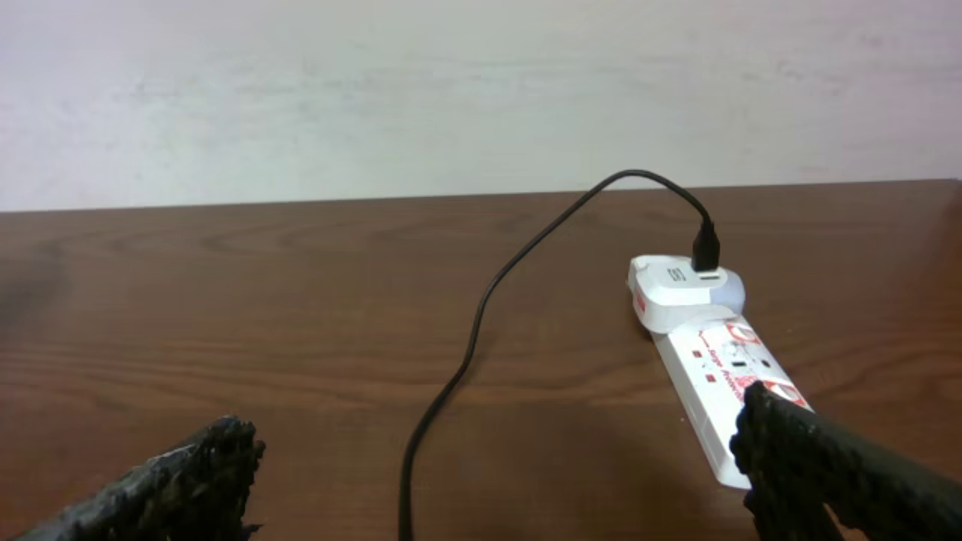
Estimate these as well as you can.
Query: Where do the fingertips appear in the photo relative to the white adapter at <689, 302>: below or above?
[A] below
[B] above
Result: [A] below
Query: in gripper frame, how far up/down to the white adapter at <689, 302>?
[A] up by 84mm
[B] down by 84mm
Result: [B] down by 84mm
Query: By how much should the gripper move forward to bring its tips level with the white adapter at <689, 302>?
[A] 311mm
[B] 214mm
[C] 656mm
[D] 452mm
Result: [B] 214mm
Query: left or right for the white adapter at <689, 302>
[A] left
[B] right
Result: [B] right
